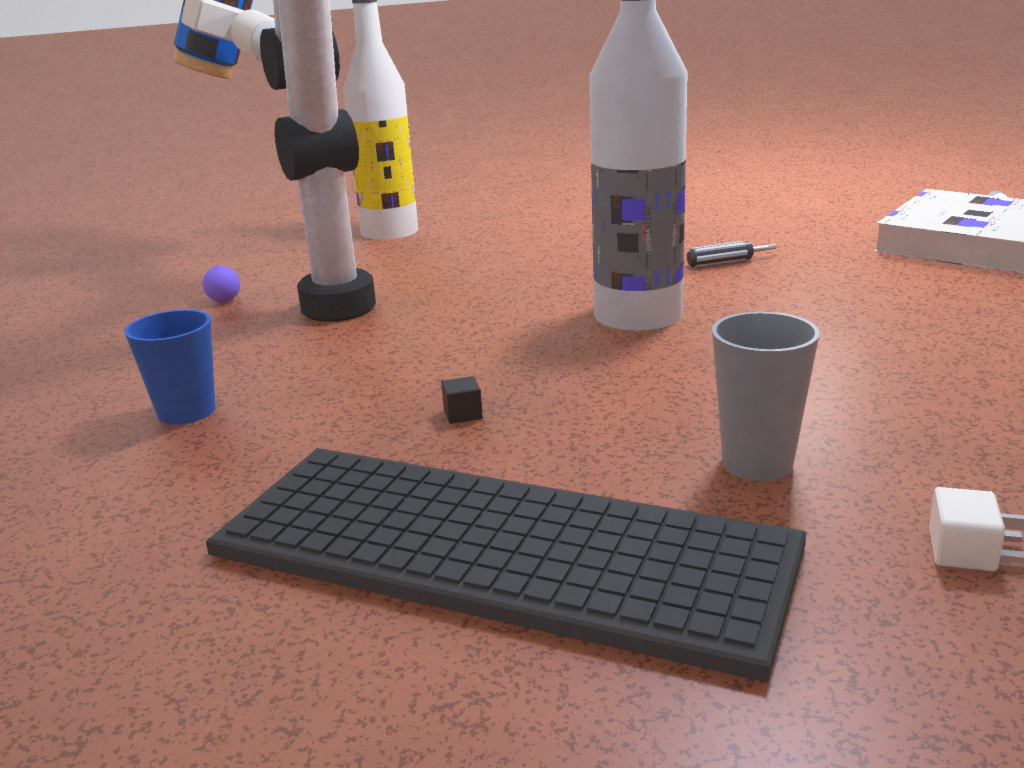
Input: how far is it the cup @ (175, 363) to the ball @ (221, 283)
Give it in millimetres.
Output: 294 millimetres
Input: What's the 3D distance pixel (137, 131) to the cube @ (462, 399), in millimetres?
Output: 1620 millimetres
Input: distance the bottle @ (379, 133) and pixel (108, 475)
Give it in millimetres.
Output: 622 millimetres
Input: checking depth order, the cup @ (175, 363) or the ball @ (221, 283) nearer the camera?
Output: the cup
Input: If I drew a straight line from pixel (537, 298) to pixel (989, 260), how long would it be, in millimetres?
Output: 483 millimetres
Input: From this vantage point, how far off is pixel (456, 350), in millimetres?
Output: 938 millimetres
